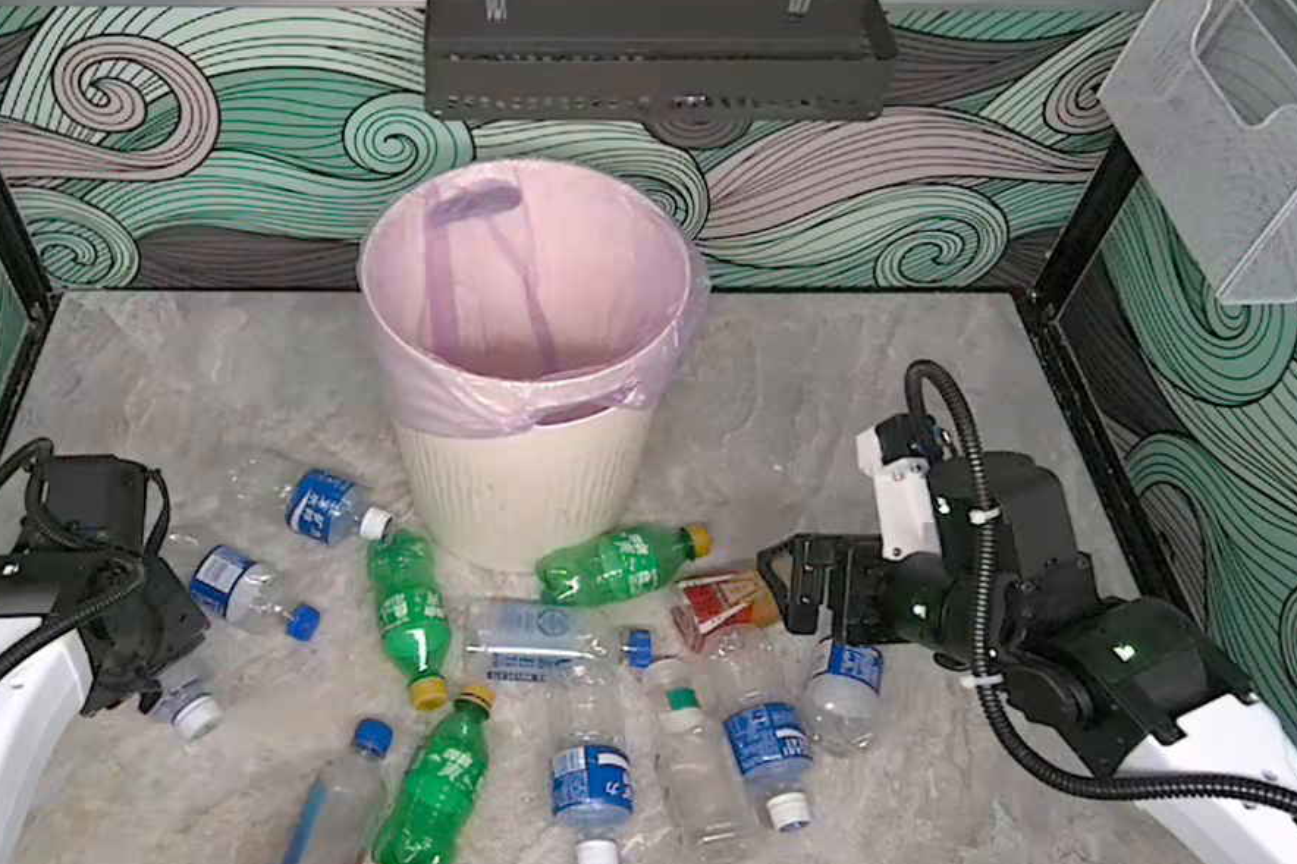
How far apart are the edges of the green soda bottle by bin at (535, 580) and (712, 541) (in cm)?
16.8
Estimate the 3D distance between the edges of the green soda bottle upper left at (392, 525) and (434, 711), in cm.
17.3
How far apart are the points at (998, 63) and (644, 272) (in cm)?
44.3
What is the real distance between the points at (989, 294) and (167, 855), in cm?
104.6
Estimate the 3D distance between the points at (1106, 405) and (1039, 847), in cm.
53.8
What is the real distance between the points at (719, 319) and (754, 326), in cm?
4.0
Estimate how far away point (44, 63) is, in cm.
105.3
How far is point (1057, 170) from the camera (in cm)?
115.0
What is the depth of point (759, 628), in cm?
91.7
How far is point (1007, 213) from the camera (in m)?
1.200
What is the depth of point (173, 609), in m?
0.751
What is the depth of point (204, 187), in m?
1.153
